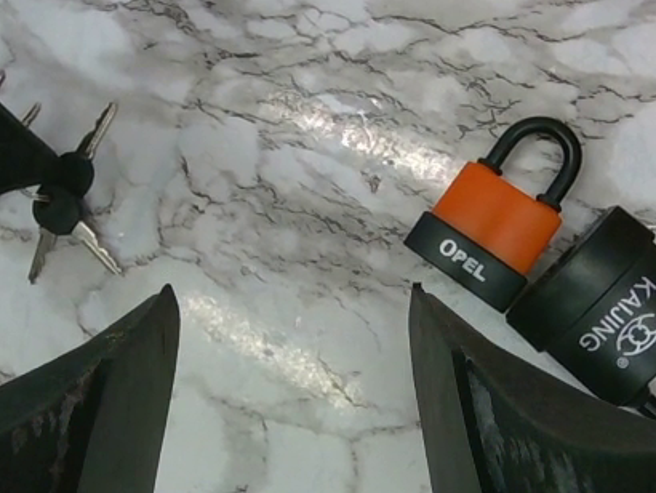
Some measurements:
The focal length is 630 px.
Starting at the black padlock at column 636, row 316 in the picture, which direction, left or right, leads horizontally to the orange padlock at column 493, row 221?
Answer:
left
Sweeping your eyes left to right across the picture, which one do you see second, the orange padlock at column 493, row 221 or the black padlock at column 636, row 316?
Answer:
the black padlock
